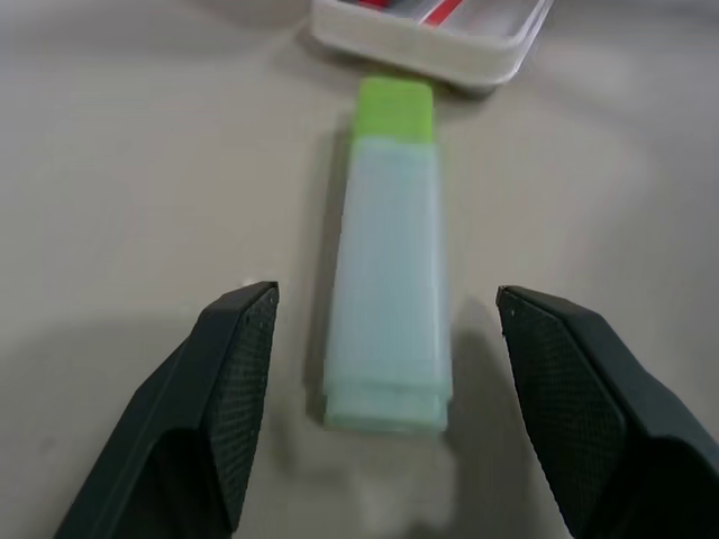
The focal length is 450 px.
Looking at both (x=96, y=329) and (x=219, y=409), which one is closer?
(x=219, y=409)

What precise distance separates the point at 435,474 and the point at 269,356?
0.04 metres

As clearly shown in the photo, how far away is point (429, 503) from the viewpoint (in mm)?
88

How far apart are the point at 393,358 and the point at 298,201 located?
65mm

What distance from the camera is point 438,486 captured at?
8.9 cm

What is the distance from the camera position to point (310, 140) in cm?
15.0

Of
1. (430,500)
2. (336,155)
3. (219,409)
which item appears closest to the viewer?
(219,409)

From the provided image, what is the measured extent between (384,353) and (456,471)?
30 millimetres

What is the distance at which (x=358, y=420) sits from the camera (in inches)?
3.25

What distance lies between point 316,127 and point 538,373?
0.361ft

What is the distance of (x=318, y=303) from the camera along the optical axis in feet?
0.37

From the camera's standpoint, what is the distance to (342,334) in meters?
0.09

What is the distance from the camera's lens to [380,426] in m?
0.08

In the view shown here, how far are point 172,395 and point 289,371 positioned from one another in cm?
4.1

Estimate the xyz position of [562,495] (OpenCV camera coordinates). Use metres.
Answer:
(0.035, 0.038, 0.075)

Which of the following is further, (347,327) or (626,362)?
(347,327)

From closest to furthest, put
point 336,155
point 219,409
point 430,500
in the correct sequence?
1. point 219,409
2. point 430,500
3. point 336,155

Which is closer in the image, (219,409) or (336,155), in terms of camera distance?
(219,409)

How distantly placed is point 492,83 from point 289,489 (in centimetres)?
14.6

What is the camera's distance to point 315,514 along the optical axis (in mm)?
84

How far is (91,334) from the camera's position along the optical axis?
0.327ft

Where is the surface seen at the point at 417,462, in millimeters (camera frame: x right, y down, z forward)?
(12, 39, 92)

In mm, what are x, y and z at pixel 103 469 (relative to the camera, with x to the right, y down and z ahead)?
(-33, 25, 56)
